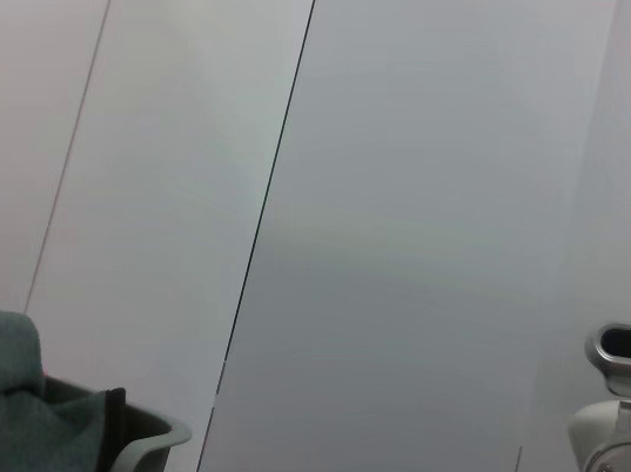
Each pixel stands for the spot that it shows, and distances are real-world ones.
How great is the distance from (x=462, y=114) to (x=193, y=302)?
417 mm

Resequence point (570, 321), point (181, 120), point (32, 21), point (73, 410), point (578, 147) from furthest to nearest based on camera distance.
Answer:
point (570, 321) > point (578, 147) > point (181, 120) > point (32, 21) > point (73, 410)

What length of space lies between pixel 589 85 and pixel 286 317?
47.7cm

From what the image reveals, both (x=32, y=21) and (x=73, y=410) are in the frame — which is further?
(x=32, y=21)

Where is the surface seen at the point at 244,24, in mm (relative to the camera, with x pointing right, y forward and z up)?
(-82, 844, 248)

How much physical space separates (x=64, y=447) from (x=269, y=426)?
56.5 cm

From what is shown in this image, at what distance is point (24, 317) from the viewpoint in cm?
45.6

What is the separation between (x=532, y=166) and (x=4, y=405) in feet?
2.345

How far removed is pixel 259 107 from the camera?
0.911m

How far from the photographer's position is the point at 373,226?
92.0 centimetres

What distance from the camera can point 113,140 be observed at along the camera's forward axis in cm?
65.2

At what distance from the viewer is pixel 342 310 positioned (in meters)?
0.904

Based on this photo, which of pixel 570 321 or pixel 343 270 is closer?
pixel 343 270

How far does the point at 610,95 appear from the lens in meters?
1.286

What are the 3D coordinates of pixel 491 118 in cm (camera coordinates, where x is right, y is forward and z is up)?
(22.4, 92.1, 15.0)

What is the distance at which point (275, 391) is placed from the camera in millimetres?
903

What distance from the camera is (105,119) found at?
63.7cm

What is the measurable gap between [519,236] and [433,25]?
0.998ft

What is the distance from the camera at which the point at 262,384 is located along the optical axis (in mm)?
907

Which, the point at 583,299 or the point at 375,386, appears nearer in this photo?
the point at 375,386

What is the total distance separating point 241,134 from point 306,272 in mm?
194

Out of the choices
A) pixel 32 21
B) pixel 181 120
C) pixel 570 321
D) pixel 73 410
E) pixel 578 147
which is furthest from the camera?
pixel 570 321

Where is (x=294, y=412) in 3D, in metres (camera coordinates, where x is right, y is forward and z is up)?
(-0.027, 0.894, -0.222)
